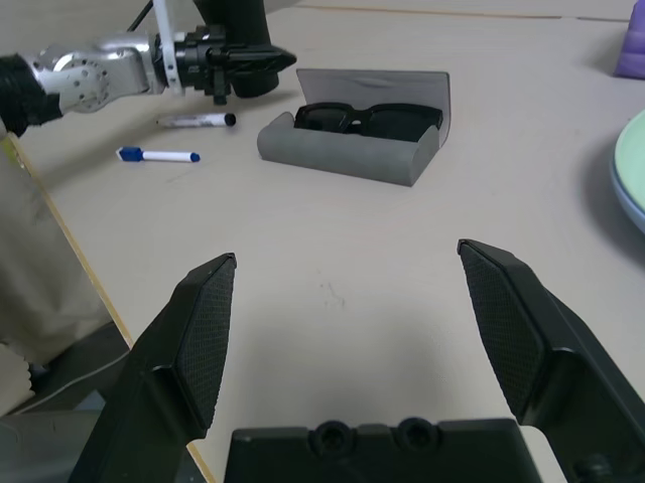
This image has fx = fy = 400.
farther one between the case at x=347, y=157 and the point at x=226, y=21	point at x=226, y=21
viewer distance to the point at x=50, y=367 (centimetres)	118.7
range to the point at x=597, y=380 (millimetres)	70
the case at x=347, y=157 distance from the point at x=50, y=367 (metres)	1.273
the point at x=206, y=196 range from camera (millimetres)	357
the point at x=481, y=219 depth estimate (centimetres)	28.5
